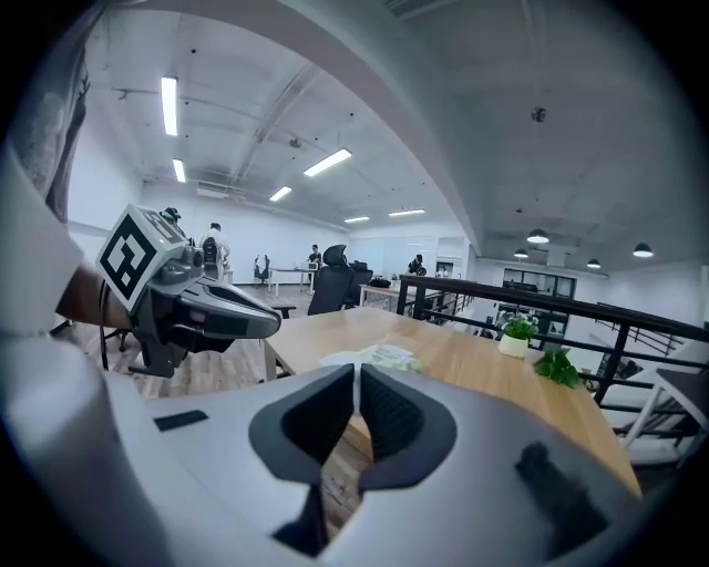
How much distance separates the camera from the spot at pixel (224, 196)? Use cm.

Approximately 407.6 cm.

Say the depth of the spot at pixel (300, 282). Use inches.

Approximately 232.6 in.

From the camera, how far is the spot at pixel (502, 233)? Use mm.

Approximately 4540 mm.

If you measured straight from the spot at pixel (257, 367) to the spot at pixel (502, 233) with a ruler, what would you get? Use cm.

Approximately 717.2 cm.

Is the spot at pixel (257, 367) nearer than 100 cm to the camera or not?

Nope.

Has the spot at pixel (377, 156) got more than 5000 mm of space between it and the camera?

Nope.

